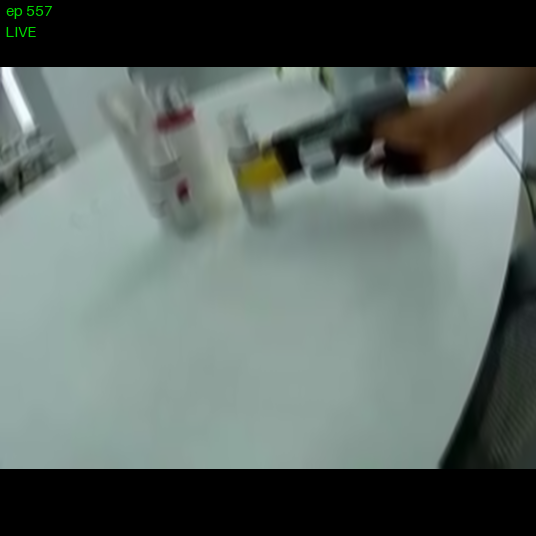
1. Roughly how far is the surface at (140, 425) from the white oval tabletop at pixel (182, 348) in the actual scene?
About 7.0 centimeters apart.
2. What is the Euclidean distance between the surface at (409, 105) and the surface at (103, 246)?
Around 39.8 centimeters, point to point.
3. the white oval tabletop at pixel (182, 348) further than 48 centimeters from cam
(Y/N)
N.
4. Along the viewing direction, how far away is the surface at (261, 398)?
Roughly 21.7 centimeters from the viewpoint.
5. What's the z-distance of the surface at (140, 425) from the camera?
It's roughly 21.5 centimeters from the lens.
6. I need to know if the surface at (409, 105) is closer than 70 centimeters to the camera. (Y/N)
Y.
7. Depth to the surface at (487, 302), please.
Its depth is about 23.9 centimeters.
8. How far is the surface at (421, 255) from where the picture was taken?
Depth: 29.8 centimeters.
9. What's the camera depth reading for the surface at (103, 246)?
That's 43.9 centimeters.
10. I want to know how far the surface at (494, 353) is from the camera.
Depth: 20.9 centimeters.
